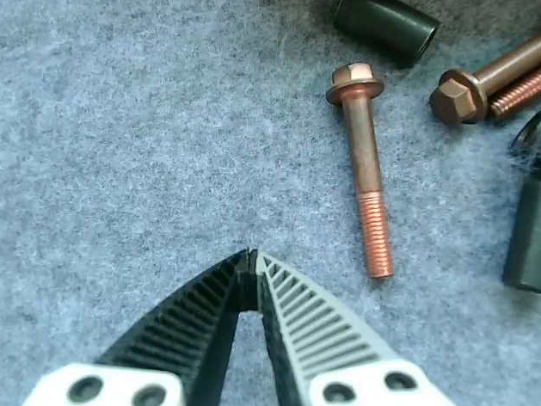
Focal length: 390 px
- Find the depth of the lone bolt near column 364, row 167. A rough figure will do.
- 5 in
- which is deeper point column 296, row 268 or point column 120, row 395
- point column 296, row 268
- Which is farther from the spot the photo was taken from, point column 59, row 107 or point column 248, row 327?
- point column 59, row 107
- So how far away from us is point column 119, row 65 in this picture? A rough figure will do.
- 6 in
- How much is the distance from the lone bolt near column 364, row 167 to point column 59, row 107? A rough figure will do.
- 5 in
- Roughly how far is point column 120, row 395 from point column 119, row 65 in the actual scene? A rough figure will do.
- 5 in
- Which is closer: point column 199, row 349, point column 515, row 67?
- point column 199, row 349
